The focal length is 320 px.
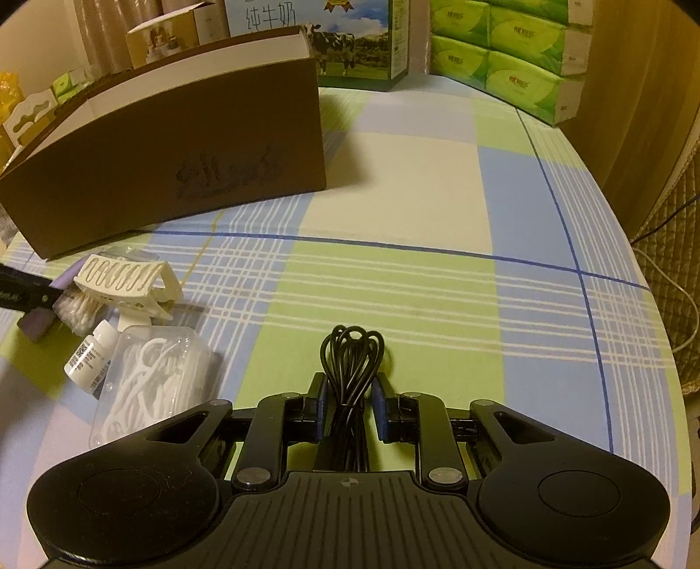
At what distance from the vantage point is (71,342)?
19.2 cm

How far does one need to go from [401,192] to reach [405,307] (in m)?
0.118

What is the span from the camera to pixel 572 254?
0.722 ft

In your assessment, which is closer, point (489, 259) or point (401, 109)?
point (489, 259)

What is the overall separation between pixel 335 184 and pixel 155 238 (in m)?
0.172

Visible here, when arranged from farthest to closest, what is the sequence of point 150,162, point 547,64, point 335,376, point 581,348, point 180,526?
point 547,64
point 150,162
point 581,348
point 335,376
point 180,526

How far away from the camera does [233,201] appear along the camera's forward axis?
262 millimetres

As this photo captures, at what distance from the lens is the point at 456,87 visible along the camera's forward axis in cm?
43.6

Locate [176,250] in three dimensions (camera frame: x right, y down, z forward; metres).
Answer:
(-0.145, -0.043, 0.245)

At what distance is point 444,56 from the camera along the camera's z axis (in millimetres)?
439

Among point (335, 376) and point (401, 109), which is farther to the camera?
point (401, 109)

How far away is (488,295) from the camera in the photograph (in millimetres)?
203

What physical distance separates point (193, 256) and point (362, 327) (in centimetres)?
15.3

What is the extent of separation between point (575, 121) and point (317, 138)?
1.969 feet

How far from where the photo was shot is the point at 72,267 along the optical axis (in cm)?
21.4

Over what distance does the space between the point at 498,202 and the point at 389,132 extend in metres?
0.153

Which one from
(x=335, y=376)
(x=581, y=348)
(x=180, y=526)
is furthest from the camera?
(x=581, y=348)

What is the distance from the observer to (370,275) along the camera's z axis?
217mm

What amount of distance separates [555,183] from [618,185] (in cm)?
54.0

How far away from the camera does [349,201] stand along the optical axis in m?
0.262

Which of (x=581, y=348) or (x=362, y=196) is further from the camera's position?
(x=362, y=196)

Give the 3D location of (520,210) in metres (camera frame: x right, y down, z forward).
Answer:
(0.150, -0.080, 0.251)

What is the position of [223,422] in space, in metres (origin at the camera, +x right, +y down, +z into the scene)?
(-0.035, 0.034, 0.082)
